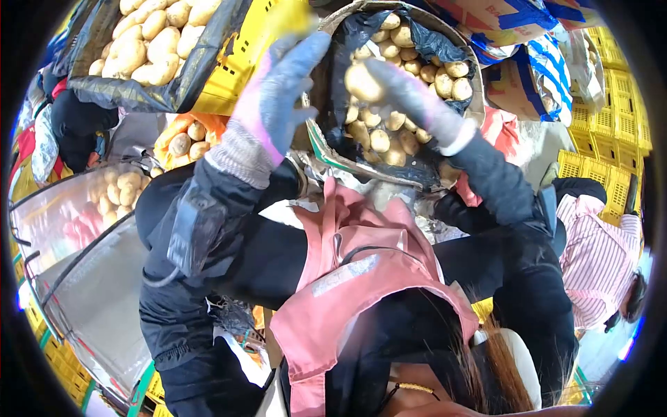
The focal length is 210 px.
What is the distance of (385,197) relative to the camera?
0.740 metres

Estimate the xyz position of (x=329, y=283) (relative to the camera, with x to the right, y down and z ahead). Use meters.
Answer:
(-0.007, 0.107, 0.278)

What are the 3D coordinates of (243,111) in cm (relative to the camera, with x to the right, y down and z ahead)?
(-7.3, -7.5, 14.9)

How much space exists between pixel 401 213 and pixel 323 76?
1.507ft

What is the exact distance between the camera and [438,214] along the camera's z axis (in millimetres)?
664

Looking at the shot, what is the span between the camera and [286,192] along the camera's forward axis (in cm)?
55.4

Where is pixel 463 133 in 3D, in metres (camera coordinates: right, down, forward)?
(0.178, -0.098, 0.243)

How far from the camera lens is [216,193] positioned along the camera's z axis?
0.157 m

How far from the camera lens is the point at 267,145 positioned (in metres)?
0.162

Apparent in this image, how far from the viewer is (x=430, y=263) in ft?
1.393

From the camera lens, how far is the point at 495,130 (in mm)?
430

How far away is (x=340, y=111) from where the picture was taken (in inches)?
20.18

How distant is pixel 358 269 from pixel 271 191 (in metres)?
0.281

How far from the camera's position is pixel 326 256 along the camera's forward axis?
40.3 centimetres

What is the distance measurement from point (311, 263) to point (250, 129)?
28.6cm
